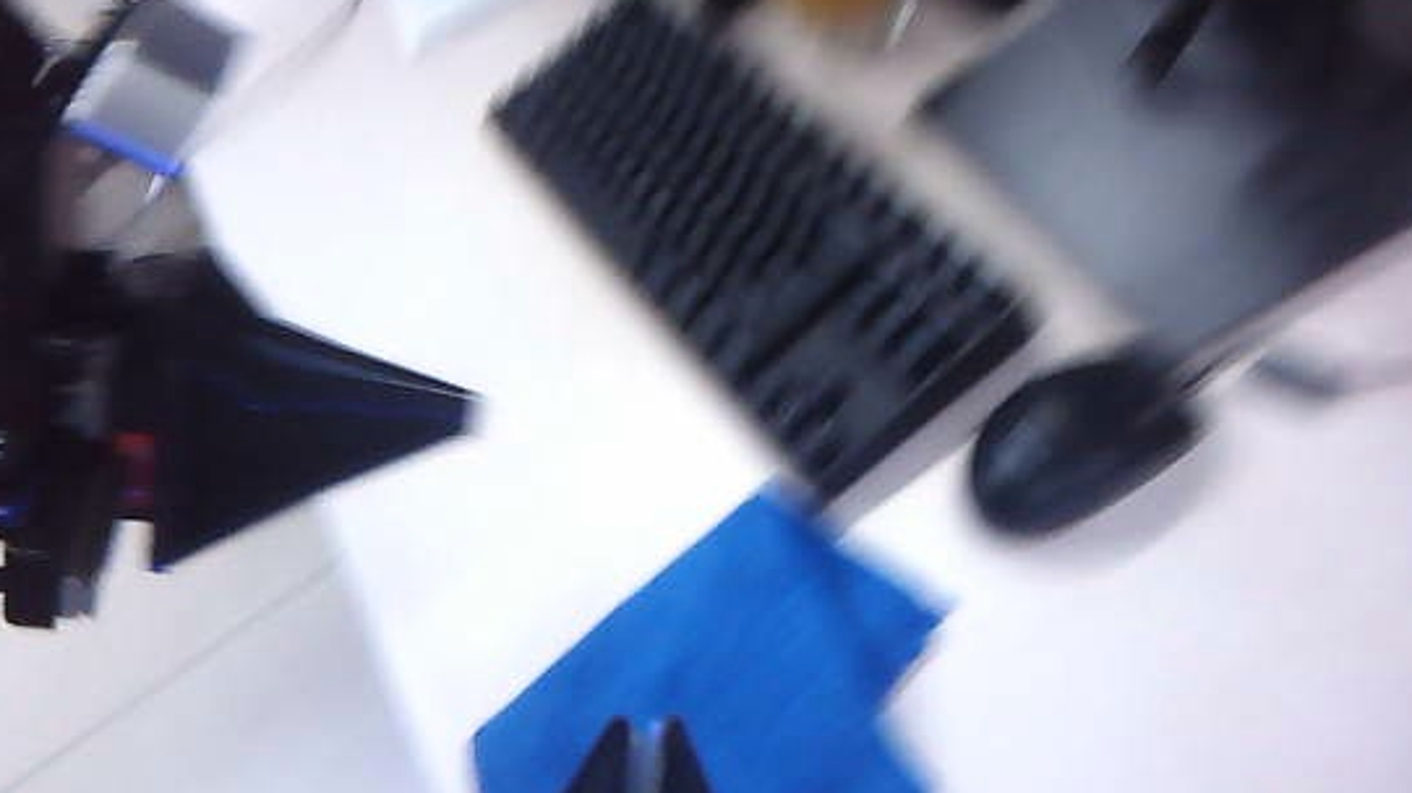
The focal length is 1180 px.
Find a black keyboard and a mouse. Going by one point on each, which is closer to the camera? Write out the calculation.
Black keyboard: at (828, 303), depth ≈ 57.5 cm
Mouse: at (1094, 426), depth ≈ 50.1 cm
Compare the depths: 50.1 < 57.5
Answer: mouse
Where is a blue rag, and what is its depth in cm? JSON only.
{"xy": [766, 640], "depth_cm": 48.6}
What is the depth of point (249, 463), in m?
0.295
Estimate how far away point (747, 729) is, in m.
0.468
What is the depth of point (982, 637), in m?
0.493
